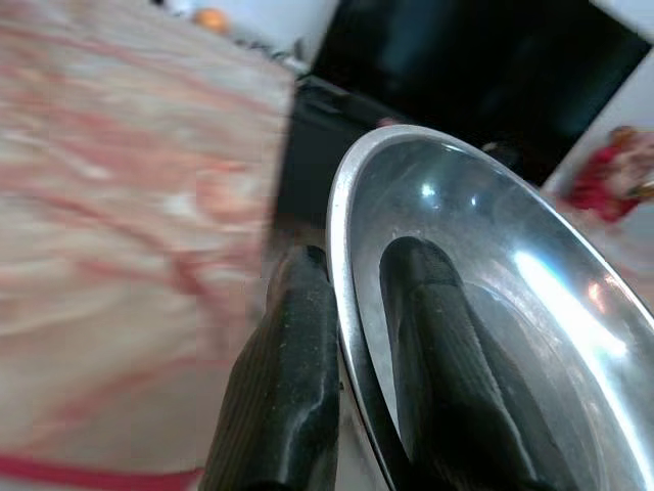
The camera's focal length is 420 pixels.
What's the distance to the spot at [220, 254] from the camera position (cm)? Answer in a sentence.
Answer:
In this image, the depth of the spot at [220, 254] is roughly 27.4 centimetres.
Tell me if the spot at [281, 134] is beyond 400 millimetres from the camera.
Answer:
Yes
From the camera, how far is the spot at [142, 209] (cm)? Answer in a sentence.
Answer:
The spot at [142, 209] appears at a camera distance of 27.6 centimetres.
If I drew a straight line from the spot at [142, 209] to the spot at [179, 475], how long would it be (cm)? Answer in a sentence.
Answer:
The distance from the spot at [142, 209] to the spot at [179, 475] is 17.7 centimetres.
